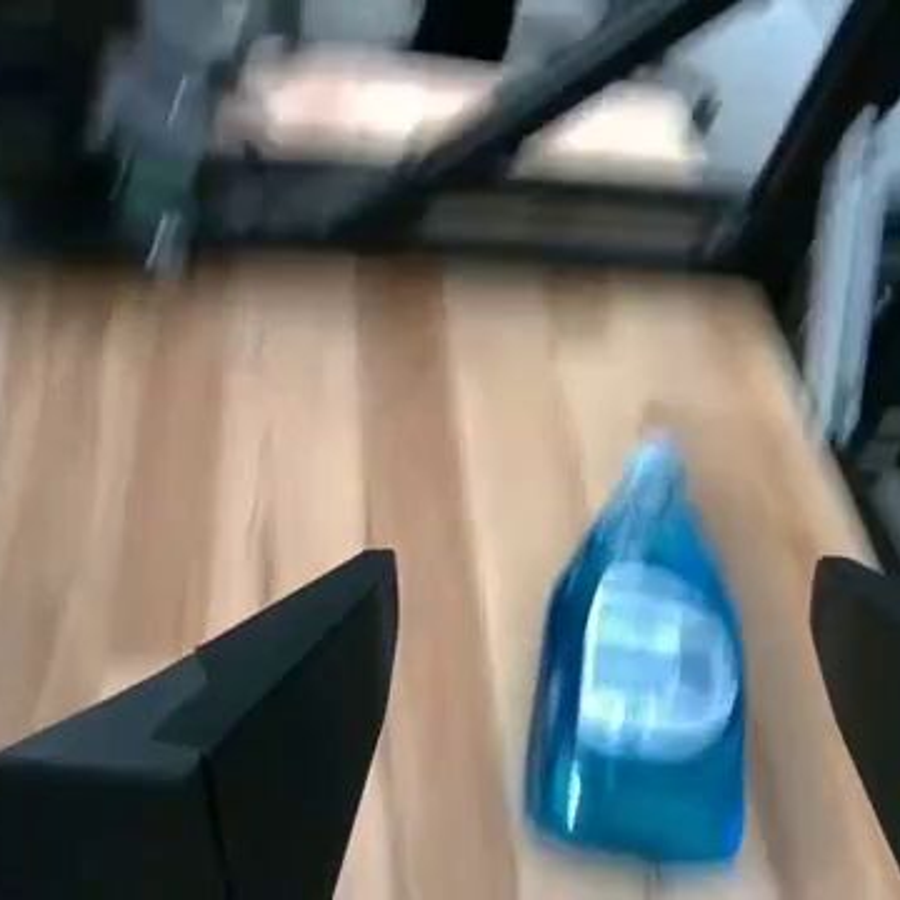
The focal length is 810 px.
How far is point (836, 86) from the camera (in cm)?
37.2
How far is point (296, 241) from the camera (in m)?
0.38
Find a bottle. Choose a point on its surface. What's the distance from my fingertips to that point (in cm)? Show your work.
Where the fingertips would meet: pixel (623, 597), depth ~ 11.0 cm
Bottle: pixel (633, 751), depth ~ 24.9 cm
Ahead = object depth - fingertip depth = 24.9 - 11.0 = 13.9 cm
Right of the fingertips ~ 1.6 cm
Down from the fingertips ~ 7.2 cm
Straight-line distance = sqrt(ahead**2 + right**2 + down**2) = sqrt(13.9**2 + 1.6**2 + 7.2**2) = 15.7 cm
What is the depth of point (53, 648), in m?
0.26
